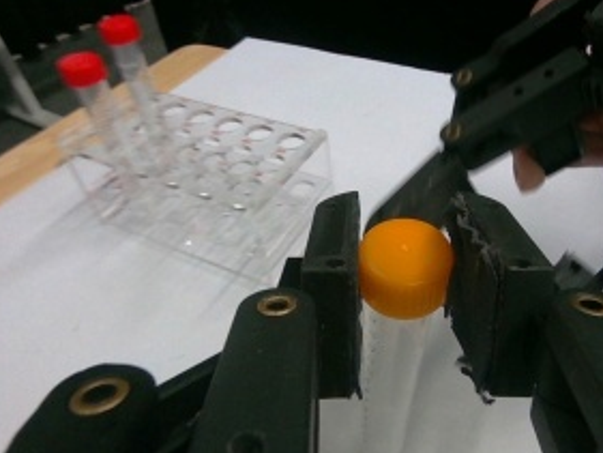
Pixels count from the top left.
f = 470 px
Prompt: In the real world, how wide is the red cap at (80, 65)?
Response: 0.022 m

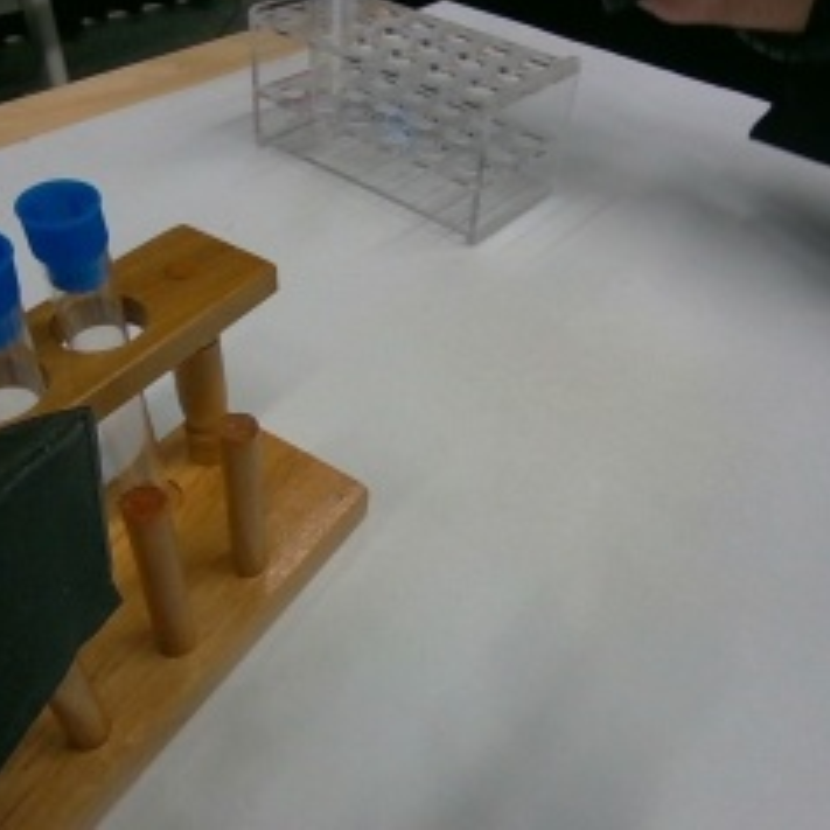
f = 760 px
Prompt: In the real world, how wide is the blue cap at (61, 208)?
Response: 0.015 m

